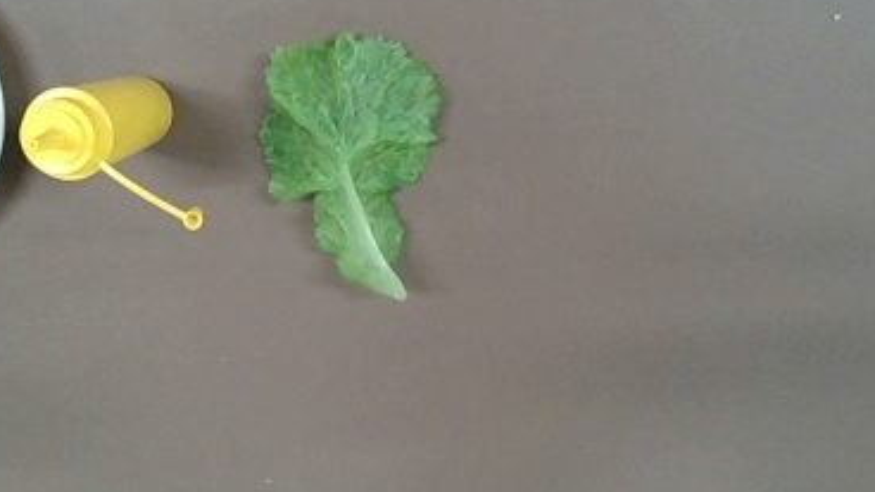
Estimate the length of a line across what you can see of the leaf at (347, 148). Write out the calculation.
True span ≈ 15.2 cm
Edges: (338, 272), (357, 35)
Apparent span = √((357 − 338)² + (272 − 35)²) = 238 px
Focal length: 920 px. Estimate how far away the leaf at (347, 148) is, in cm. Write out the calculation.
Depth = focal length × true span / apparent span = 920 × 15.2 / 238 = 58.8 cm
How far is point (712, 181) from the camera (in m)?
0.60
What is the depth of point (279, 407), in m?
0.65
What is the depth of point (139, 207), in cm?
62.1
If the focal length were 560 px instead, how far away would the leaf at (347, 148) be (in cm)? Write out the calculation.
Depth = focal length × true span / apparent span = 560 × 15.2 / 238 = 35.8 cm
